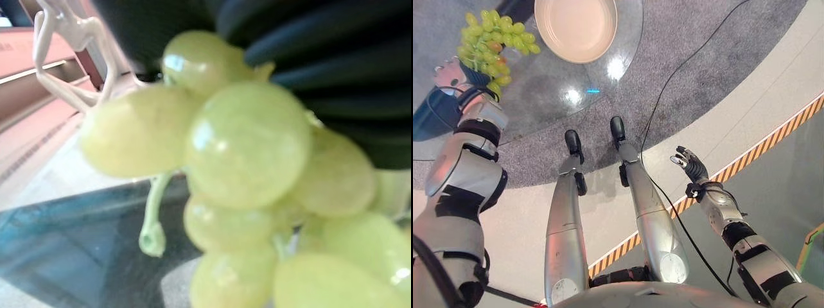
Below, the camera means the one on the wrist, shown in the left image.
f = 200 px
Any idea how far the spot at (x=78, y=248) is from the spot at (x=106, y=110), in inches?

11

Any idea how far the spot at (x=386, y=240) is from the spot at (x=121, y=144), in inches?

4

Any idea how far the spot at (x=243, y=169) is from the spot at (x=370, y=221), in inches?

2

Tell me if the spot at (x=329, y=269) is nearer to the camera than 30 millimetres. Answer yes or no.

no

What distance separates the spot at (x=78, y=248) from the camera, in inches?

11

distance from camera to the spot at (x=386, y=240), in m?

0.07

